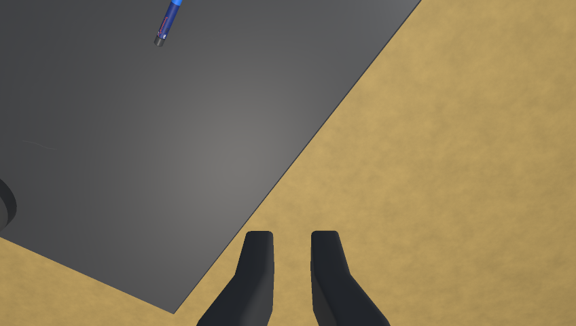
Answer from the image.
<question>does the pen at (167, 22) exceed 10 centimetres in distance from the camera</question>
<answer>yes</answer>
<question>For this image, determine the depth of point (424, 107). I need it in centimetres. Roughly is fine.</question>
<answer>119 centimetres, roughly.</answer>
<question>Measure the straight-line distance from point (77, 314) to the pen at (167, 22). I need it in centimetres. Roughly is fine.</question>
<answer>Close to 166 centimetres.</answer>
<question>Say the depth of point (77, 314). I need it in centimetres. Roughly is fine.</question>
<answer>Point (77, 314) sits about 166 centimetres away.</answer>
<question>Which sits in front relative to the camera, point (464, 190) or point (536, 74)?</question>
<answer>Point (536, 74) is closest.</answer>
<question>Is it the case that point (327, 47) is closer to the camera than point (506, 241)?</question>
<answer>yes</answer>
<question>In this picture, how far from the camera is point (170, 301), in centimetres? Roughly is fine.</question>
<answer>56 centimetres or so.</answer>
